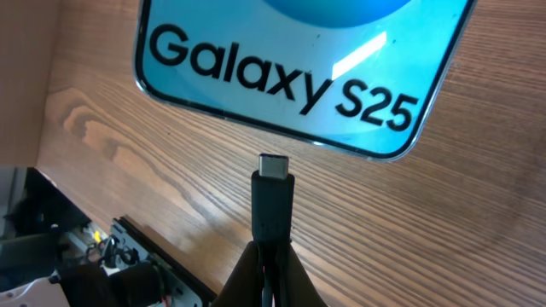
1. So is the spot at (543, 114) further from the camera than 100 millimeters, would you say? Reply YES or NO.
YES
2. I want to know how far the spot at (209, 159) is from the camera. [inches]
Somewhere near 15.6 inches.
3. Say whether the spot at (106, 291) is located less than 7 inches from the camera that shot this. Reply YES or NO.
NO
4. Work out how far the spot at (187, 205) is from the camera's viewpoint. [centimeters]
Its depth is about 42.0 centimeters.
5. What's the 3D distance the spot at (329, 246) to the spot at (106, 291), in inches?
I'd say 10.9 inches.
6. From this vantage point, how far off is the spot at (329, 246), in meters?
0.303 meters, roughly.
